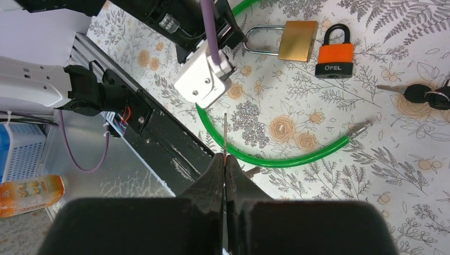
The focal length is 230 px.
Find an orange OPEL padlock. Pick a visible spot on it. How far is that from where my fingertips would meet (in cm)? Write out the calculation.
Where the fingertips would meet: at (225, 158), depth ≈ 14.9 cm
Orange OPEL padlock: at (335, 65), depth ≈ 29.7 cm
Forward = object depth − fingertip depth = 29.7 − 14.9 = 14.8 cm
Right of the fingertips ≈ 14.1 cm
Down from the fingertips ≈ -10.3 cm
Straight-line distance = √(forward² + right² + down²) = √(14.8² + 14.1² + (-10.3)²) = 22.9 cm
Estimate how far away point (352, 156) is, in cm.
30.8
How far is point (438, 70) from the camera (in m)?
0.263
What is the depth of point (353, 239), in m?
0.031
